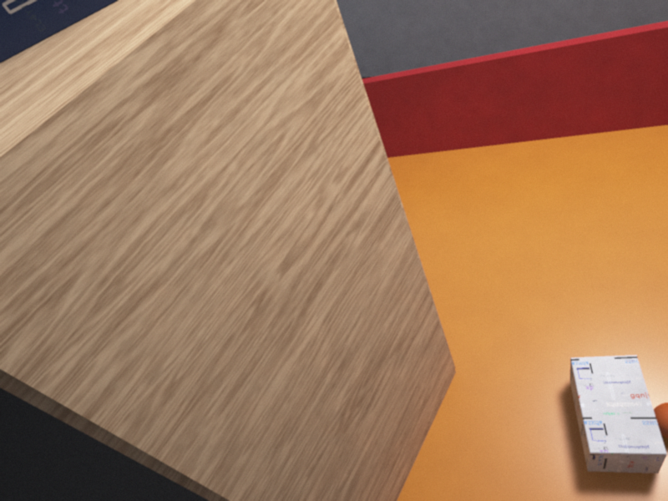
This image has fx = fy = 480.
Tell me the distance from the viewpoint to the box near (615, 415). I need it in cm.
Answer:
56.1 cm
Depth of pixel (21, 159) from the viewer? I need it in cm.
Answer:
20.2 cm
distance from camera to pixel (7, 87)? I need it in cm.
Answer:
26.4 cm
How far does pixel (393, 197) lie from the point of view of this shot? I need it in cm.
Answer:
46.4 cm
